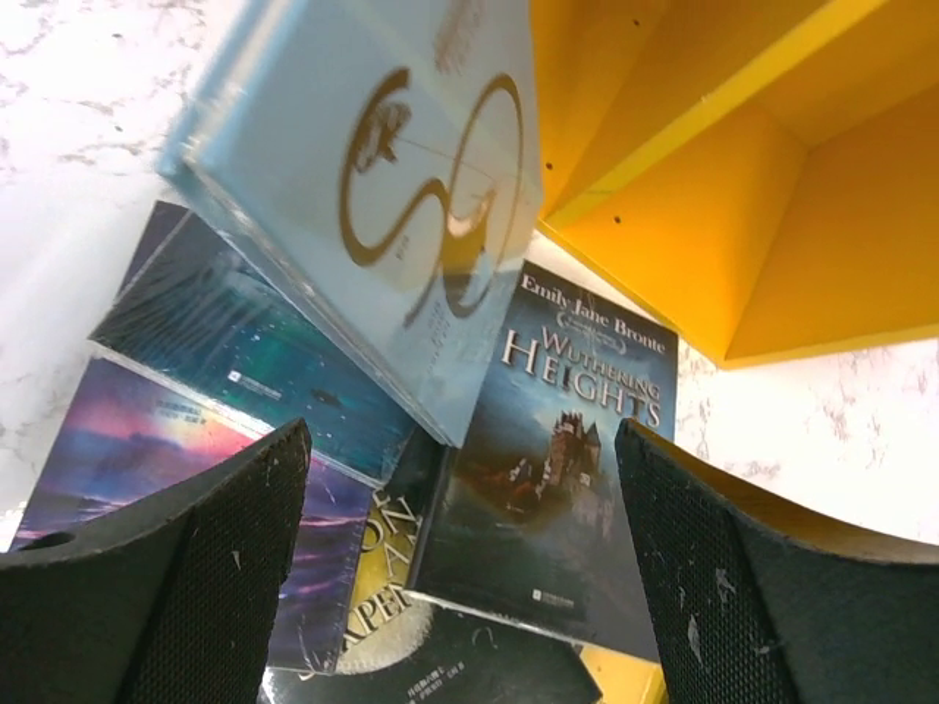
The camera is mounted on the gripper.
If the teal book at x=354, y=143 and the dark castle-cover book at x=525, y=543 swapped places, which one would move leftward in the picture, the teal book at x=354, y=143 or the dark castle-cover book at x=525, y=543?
The dark castle-cover book
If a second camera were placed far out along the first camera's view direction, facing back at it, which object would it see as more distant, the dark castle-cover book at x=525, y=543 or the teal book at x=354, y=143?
The teal book
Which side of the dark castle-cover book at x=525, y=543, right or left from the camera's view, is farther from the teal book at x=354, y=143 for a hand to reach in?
Right
